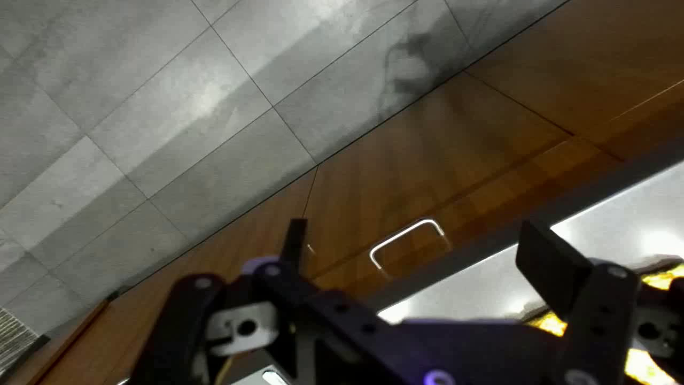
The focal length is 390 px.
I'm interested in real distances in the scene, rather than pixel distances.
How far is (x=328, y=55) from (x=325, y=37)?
0.053 meters

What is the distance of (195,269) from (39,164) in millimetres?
789

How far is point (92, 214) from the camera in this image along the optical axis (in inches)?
59.80

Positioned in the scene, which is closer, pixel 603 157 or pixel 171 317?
pixel 171 317

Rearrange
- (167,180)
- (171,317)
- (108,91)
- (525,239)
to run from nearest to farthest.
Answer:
1. (171,317)
2. (525,239)
3. (108,91)
4. (167,180)

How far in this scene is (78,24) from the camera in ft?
4.056

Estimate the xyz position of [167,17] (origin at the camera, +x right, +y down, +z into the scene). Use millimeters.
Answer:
(-541, -540, 1206)

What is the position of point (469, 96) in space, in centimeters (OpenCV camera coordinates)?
(30.3, -23.3, 94.1)

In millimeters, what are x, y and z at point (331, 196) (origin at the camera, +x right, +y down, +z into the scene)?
(-30, 7, 963)

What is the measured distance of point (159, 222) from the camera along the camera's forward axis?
151.1 cm

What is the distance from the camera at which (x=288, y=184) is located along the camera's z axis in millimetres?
1394

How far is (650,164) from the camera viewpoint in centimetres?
36.1

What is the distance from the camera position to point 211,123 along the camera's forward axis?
1.329 metres

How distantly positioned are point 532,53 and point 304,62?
64.7 centimetres

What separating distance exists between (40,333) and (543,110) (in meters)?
2.201

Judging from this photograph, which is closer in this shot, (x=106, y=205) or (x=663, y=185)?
(x=663, y=185)

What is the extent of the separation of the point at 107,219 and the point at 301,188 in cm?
84.8

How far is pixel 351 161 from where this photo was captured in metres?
1.129

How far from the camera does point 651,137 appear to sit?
0.427 m

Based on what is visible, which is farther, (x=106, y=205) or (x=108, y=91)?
(x=106, y=205)

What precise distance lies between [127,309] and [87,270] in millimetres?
463

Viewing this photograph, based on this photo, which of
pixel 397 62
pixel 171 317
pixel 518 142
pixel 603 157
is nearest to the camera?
pixel 171 317

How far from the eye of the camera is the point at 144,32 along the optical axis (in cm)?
123.0
